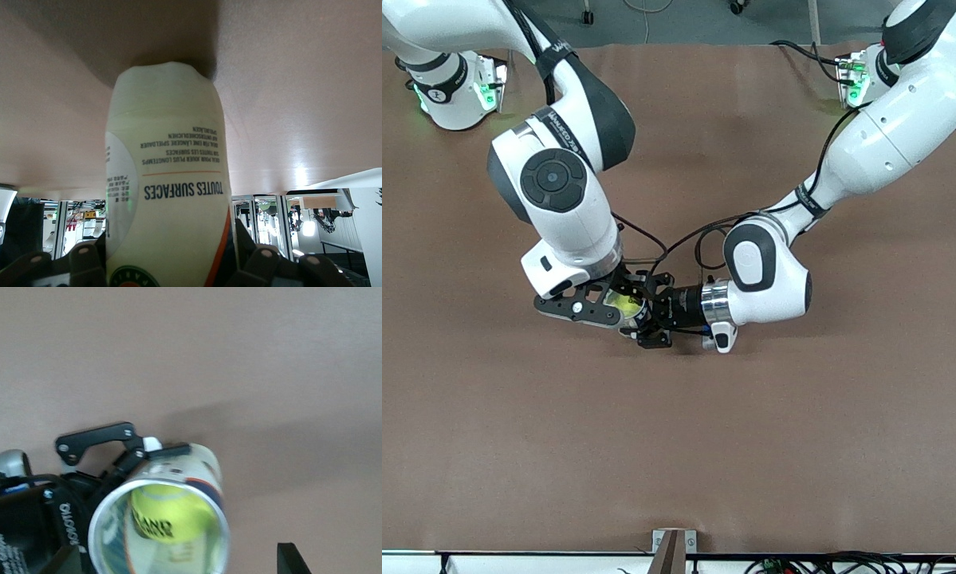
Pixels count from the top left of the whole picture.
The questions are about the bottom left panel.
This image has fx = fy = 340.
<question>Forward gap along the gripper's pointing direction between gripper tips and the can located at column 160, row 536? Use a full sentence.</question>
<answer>Projected onto the approach axis, the distance from the fingertips to the can located at column 160, row 536 comes to 6.6 centimeters.</answer>
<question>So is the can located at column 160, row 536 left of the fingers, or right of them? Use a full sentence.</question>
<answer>Horizontally, the can located at column 160, row 536 is offset from the gripper to the left.</answer>
